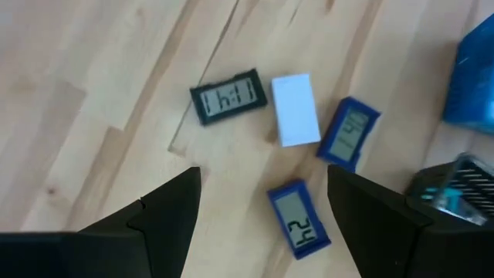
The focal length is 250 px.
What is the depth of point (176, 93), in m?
0.233
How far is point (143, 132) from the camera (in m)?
0.230
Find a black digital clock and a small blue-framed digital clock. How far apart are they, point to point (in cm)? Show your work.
Black digital clock: at (224, 99), depth ≈ 22.3 cm
Small blue-framed digital clock: at (302, 228), depth ≈ 22.1 cm
Offset in the image plane ≈ 13.3 cm
Depth offset = 22.3 - 22.1 = 0.2 cm
Distance = √(offset in the image plane² + depth offset²) = √(13.3² + 0.2²) = 13.3 cm
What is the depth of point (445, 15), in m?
0.254
